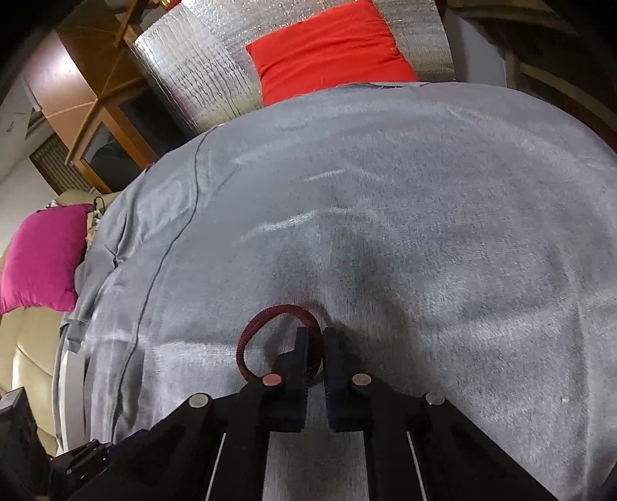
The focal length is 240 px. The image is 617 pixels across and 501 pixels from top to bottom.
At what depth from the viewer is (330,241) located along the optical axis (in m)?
0.170

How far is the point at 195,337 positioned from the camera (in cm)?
17.8

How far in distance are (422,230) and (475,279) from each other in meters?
0.050

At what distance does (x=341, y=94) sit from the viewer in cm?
36.9

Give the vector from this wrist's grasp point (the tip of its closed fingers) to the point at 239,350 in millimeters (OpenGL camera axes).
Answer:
(-45, -11, -5)

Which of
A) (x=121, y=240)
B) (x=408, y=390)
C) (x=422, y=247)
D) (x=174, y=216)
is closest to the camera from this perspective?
(x=408, y=390)

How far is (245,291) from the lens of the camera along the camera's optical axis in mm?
183

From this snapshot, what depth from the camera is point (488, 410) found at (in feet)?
0.239

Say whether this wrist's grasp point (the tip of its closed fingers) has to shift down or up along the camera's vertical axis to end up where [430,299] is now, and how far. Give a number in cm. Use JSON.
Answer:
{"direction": "up", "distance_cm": 2.2}

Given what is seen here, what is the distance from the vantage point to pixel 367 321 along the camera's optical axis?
0.125 m

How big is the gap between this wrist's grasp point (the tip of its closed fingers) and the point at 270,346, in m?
0.032

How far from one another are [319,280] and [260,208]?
0.444 ft

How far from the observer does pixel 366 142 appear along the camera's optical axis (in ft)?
0.791

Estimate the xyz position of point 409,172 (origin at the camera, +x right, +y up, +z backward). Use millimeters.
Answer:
(85, 87, -182)

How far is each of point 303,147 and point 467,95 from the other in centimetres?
28.4

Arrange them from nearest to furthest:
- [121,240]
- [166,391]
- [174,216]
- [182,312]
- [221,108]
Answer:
[166,391]
[182,312]
[174,216]
[121,240]
[221,108]

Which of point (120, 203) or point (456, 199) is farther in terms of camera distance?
point (120, 203)

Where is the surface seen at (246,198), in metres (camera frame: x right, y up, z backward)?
(-0.082, 0.092, -0.281)

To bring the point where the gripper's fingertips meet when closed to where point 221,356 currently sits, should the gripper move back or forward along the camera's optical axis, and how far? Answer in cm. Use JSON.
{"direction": "forward", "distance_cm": 2.6}

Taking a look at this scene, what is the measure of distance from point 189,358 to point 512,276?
0.779ft

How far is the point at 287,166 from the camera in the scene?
28.4 cm

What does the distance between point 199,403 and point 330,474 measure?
0.253 feet

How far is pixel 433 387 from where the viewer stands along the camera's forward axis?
91 millimetres

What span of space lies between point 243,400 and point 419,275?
11.1 cm

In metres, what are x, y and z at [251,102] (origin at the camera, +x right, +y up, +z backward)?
(-0.215, 0.602, -0.665)

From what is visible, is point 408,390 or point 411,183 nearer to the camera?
point 408,390

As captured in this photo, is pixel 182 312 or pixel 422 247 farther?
pixel 182 312
